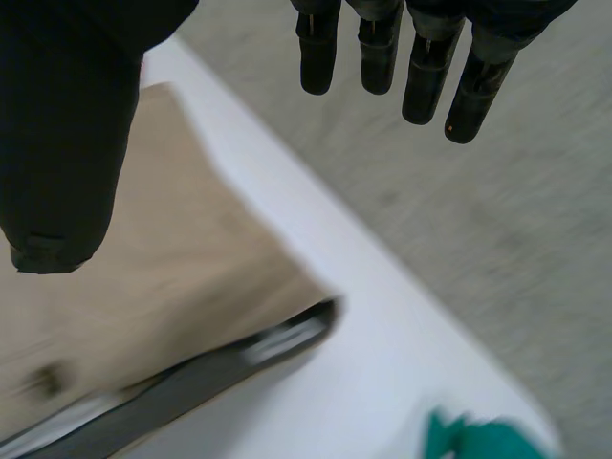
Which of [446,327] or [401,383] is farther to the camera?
[446,327]

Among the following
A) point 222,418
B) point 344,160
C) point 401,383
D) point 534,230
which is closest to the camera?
point 222,418

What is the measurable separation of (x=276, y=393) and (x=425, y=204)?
1.378 feet

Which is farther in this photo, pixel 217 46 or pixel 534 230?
pixel 217 46

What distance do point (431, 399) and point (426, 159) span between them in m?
0.358

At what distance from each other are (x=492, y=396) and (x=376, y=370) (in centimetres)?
25.4

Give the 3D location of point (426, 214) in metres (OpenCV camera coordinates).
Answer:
(0.206, -0.019, 0.626)

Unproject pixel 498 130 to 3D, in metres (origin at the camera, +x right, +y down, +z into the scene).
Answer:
(0.290, -0.142, 0.553)

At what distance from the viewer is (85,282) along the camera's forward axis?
0.279 metres

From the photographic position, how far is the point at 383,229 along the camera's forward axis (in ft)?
2.187

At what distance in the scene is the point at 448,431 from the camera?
1.314 feet

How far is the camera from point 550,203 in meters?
0.539

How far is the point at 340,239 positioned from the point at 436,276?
17.9 cm

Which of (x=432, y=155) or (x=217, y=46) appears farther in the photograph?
(x=217, y=46)

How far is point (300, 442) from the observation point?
0.298 metres

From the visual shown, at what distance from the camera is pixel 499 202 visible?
1.872 ft

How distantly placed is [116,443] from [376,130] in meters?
0.561

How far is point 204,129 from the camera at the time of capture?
0.580 m

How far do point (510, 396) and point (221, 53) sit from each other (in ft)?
2.649

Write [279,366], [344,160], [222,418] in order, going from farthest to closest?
1. [344,160]
2. [279,366]
3. [222,418]

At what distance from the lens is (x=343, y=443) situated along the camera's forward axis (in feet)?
1.062

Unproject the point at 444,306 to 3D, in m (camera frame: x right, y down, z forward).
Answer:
(0.241, 0.137, 0.640)

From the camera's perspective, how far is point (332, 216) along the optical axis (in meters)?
0.651
